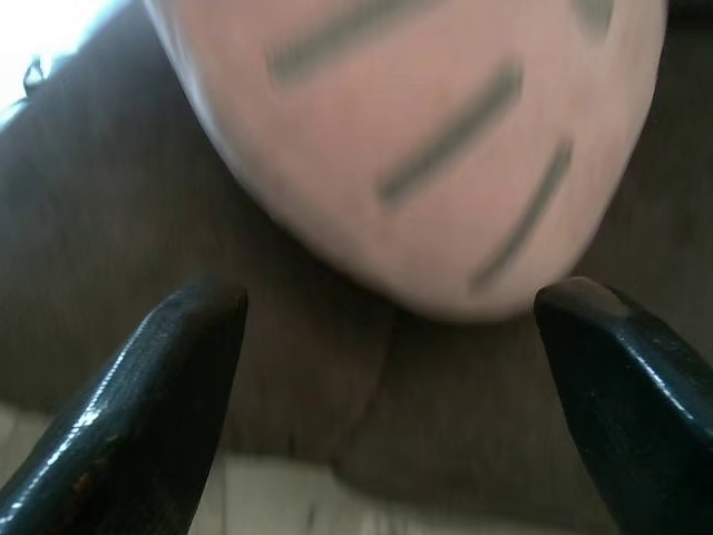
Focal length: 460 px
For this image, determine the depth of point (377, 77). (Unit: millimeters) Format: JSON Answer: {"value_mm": 148}
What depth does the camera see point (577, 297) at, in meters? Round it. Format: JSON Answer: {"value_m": 0.08}
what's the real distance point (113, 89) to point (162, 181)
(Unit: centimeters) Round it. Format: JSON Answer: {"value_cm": 7}
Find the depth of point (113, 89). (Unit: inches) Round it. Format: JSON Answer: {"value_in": 10}
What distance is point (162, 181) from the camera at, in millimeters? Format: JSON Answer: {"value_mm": 227}
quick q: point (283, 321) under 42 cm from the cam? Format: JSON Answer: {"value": true}
